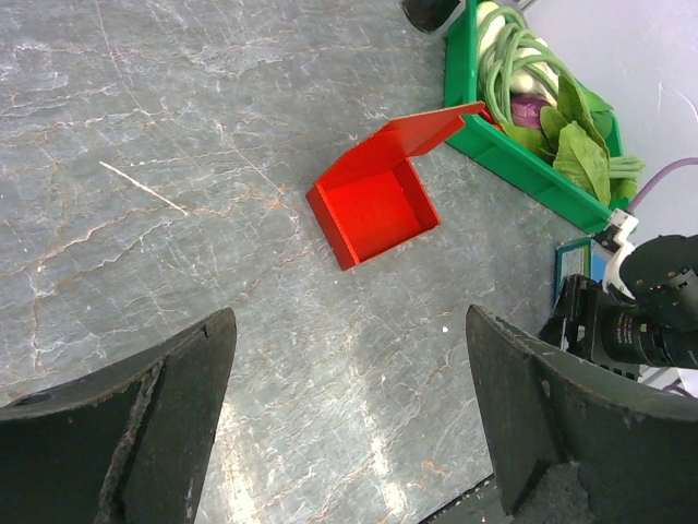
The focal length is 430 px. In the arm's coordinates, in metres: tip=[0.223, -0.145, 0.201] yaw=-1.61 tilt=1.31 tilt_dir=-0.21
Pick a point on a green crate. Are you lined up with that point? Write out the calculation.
Green crate: pixel (483, 142)
Spot straight below the gripper: (203, 379)
Offset right in the picture ≈ 0.288 m
Offset up in the picture ≈ 0.296 m
Picture right, in the arm's axes = (cos(yaw), sin(yaw)) = (cos(-1.61), sin(-1.61)) = (-0.039, -0.999)
Picture up, in the arm's axes = (-sin(yaw), cos(yaw)) = (0.999, -0.039)
Move = offset right · picture right + offset up · picture up = 0.288 · (-0.039, -0.999) + 0.296 · (0.999, -0.039) = (0.284, -0.299) m
Target = tip + move = (0.223, -0.145) + (0.284, -0.299) = (0.507, -0.444) m
Distance to move = √(0.284² + (-0.299)²) = 0.412 m
Lined up (within 0.02 m)? 0.412 ≥ 0.02, so no
